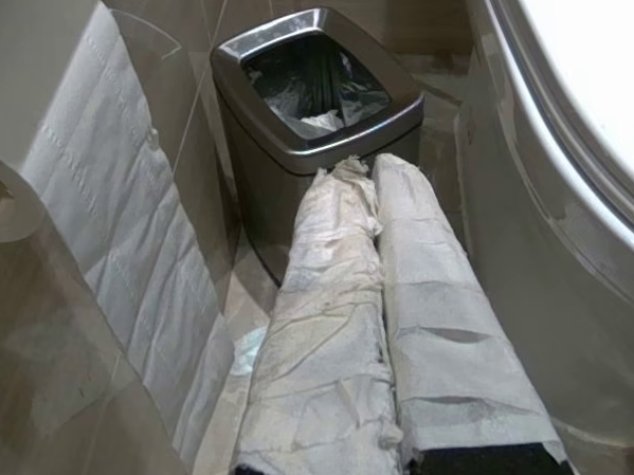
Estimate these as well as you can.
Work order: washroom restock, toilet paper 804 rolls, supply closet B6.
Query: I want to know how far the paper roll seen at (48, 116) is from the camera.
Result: The depth is 10.2 inches.
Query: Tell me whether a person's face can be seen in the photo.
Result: No, no face can be seen in the photo.
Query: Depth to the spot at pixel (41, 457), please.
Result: I'd say 17.2 inches.
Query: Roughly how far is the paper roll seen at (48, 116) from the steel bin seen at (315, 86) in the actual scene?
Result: It comes to 23.6 inches.
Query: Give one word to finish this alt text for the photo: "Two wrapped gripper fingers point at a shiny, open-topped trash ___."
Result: Bin
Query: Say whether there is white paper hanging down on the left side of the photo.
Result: Yes, white quilted paper hangs down on the left.
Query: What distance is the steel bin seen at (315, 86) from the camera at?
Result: 32.9 inches.
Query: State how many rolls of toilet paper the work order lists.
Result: The work order lists 804 rolls of toilet paper.
